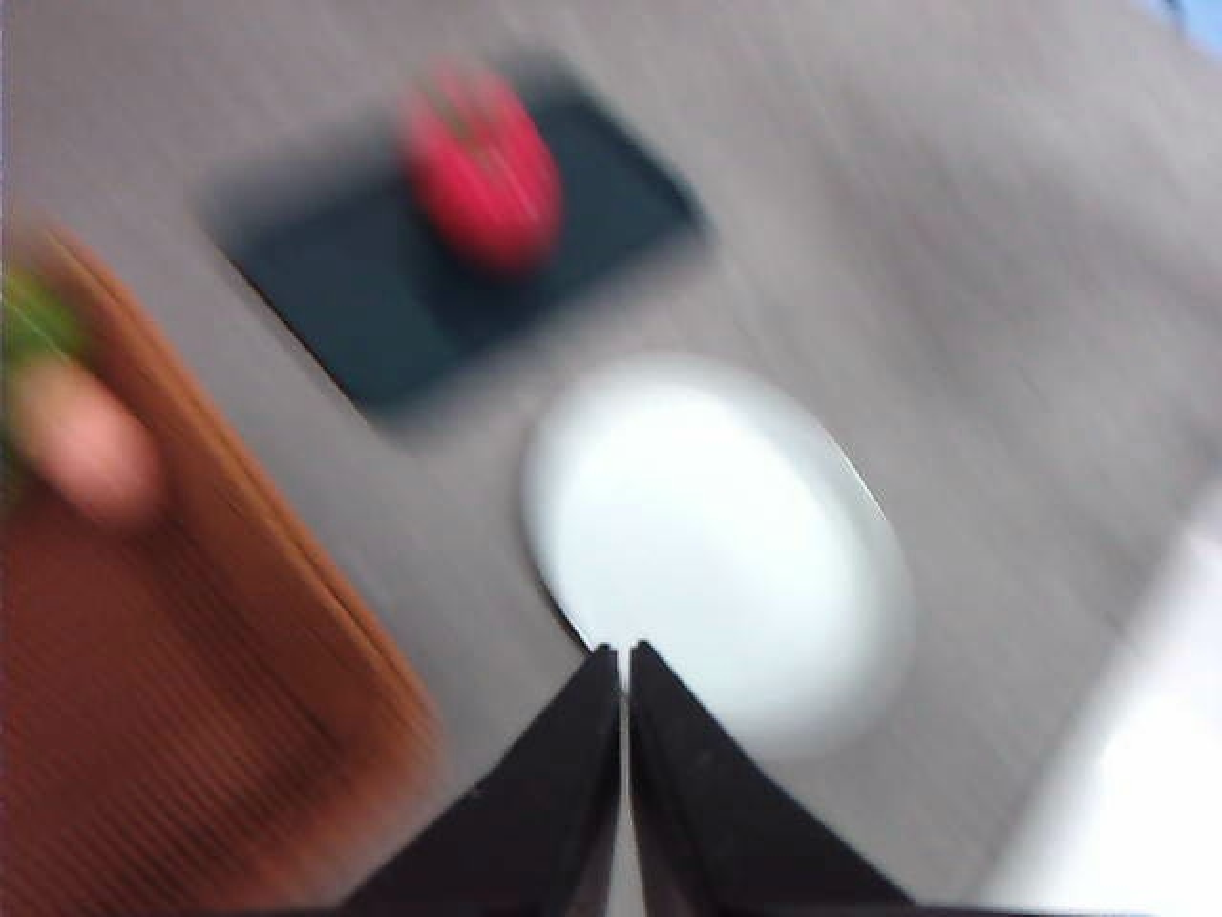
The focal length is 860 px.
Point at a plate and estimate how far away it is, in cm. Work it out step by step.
Position in the image: (716, 556)
Edges: (537, 422), (903, 664)
Apparent span = sqrt((903 - 537)^2 + (664 - 422)^2) = 439 px
Physical span: about 23.2 cm
Depth = focal length * physical span / apparent span = 860 * 23.2 / 439 = 45.4 cm
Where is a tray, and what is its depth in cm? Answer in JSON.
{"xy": [382, 289], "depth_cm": 50.0}
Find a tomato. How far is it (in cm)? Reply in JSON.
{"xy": [482, 167], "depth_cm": 49.9}
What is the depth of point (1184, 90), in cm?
79.3
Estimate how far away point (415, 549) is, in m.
0.43
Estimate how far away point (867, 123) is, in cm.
67.4
